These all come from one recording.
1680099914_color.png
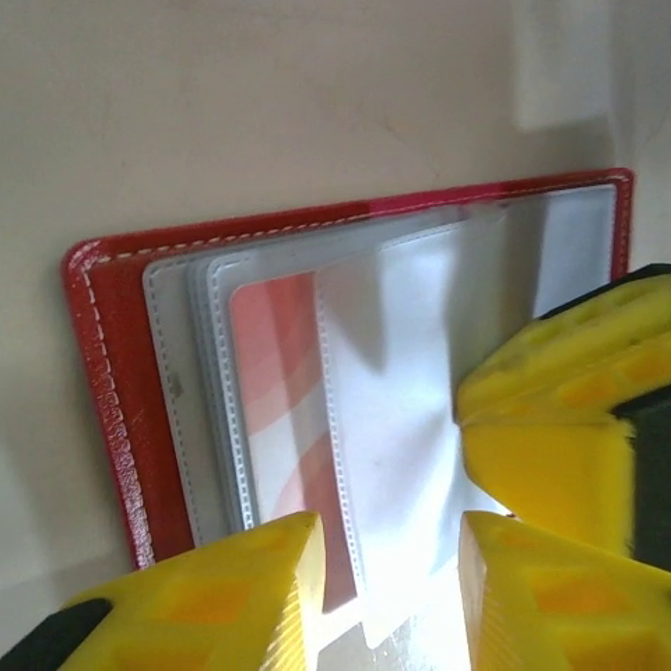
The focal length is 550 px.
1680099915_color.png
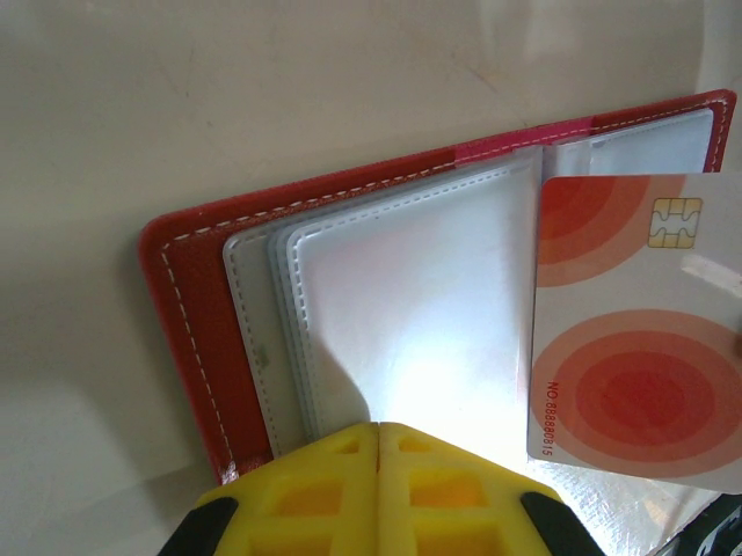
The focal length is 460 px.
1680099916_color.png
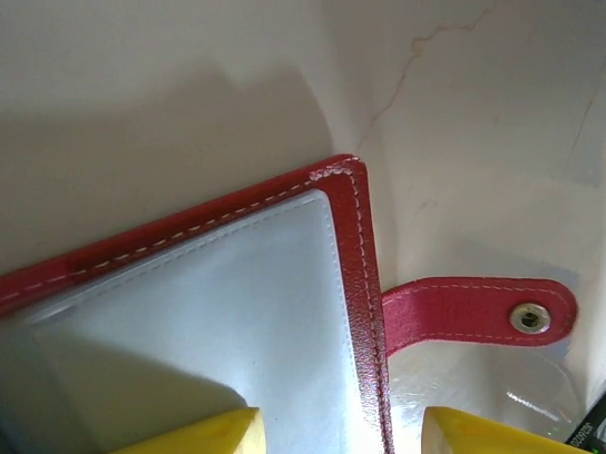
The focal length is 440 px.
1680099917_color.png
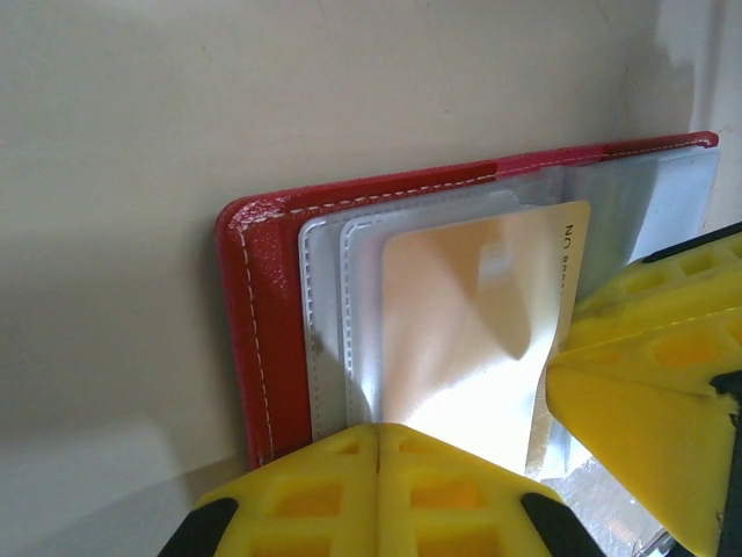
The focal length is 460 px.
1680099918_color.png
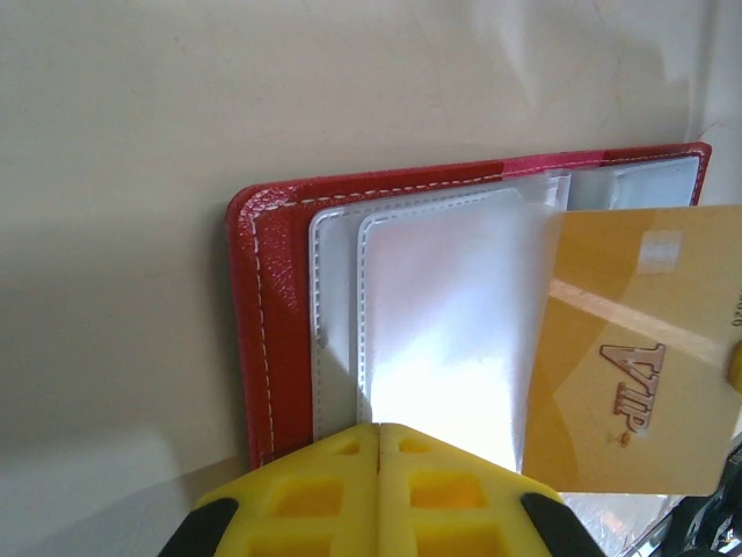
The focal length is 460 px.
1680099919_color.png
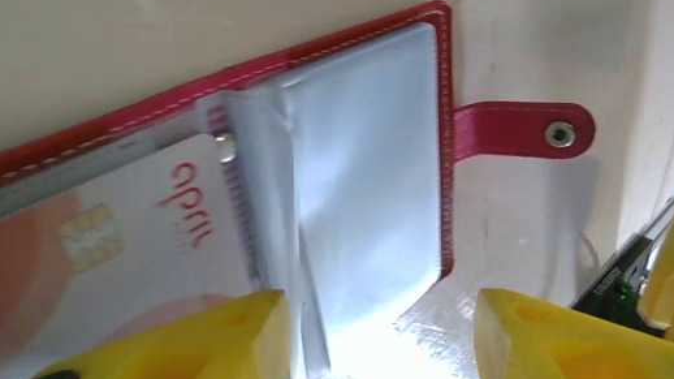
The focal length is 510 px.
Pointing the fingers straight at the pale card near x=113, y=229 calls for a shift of 4.9 centimetres to the left and 1.5 centimetres up.
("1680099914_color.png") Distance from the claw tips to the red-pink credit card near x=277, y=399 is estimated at 3.6 centimetres.
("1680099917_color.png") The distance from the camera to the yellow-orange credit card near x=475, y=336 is 10.1 centimetres.
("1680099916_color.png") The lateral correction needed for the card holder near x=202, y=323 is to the left.
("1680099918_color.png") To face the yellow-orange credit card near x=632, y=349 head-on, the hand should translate 6.5 centimetres to the right and 0.5 centimetres up.
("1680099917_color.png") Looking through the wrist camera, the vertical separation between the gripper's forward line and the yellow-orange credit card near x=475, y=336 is 1.6 centimetres up.
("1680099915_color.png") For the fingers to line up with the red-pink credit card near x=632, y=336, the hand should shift 5.8 centimetres to the right.
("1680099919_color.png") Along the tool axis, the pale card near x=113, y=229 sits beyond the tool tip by 0.6 centimetres.
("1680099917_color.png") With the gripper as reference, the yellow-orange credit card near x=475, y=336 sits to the right.
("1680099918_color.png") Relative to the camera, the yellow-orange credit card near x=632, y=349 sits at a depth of 11.6 centimetres.
